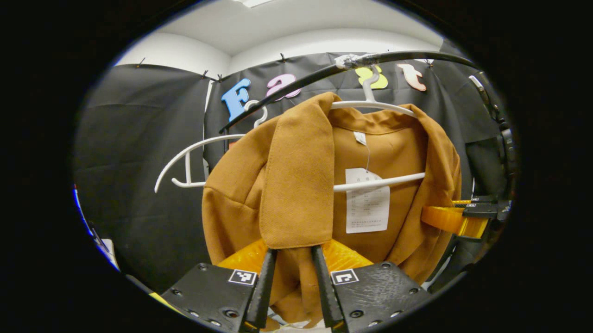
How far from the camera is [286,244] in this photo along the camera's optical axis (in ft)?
0.293

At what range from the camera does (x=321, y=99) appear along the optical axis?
0.394 feet

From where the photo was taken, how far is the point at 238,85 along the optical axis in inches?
31.16

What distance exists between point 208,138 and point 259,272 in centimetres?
99.8

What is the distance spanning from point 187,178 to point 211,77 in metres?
1.210

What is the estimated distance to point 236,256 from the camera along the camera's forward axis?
0.080 m

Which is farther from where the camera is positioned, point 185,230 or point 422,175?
point 185,230

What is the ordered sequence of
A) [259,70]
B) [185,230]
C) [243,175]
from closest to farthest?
[243,175] < [185,230] < [259,70]

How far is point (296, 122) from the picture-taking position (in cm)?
11.3

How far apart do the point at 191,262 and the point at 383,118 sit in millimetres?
1108

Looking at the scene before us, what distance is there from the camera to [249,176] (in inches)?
4.86

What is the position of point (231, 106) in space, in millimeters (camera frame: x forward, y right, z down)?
(809, -414, -456)

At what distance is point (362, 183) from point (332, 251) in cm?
7.4

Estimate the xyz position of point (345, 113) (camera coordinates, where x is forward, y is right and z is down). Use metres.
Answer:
(0.135, 0.050, -0.064)

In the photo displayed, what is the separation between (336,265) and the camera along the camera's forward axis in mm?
70

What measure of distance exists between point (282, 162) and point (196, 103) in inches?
41.22

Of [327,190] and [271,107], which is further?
[271,107]

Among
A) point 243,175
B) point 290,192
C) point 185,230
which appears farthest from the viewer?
point 185,230

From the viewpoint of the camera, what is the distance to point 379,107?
0.402 ft

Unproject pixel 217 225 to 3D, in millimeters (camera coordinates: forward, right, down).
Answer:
(118, -75, 60)

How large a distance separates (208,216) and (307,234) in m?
0.094

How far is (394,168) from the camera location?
0.424ft

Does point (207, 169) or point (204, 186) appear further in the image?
point (207, 169)
